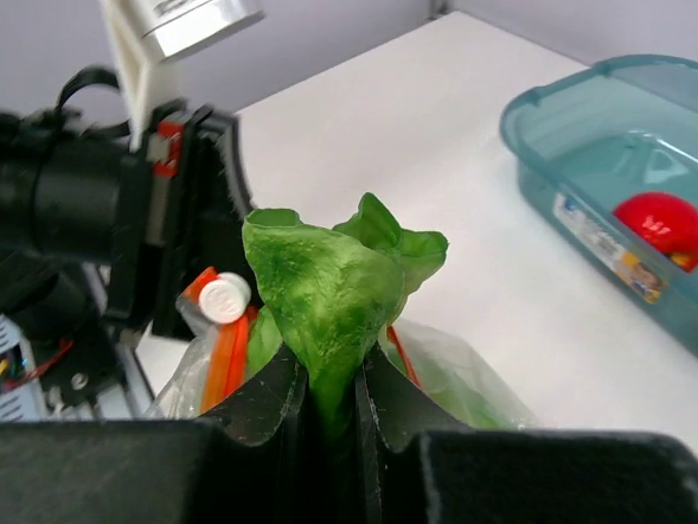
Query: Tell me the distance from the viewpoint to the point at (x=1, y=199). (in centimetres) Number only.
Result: 17.8
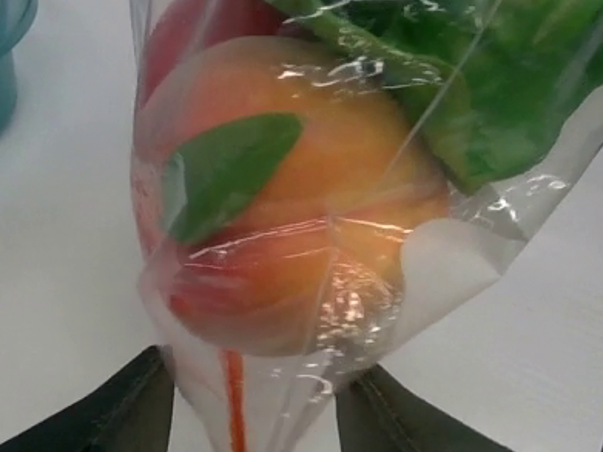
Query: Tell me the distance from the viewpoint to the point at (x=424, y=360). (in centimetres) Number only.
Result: 32.4
